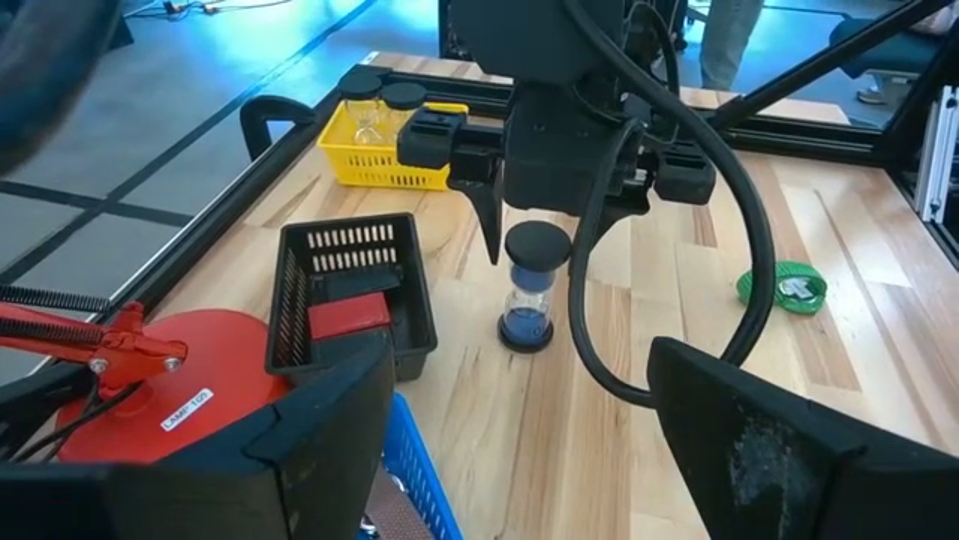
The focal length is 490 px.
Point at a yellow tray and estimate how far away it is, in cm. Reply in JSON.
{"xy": [364, 164], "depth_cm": 52.8}
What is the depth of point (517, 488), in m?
0.314
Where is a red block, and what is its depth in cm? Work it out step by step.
Position in the image: (357, 314)
Edge pixels: (310, 324), (386, 307)
Span in pixels = sqrt((386 - 310)^2 + (324 - 307)^2) = 78 px
Real span ≈ 6.1 cm
Depth = focal length * real span / span in pixels = 490 * 6.1 / 78 = 38.3 cm
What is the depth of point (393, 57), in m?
0.821
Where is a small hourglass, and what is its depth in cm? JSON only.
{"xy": [537, 240], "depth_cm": 33.9}
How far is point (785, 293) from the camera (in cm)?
43.0
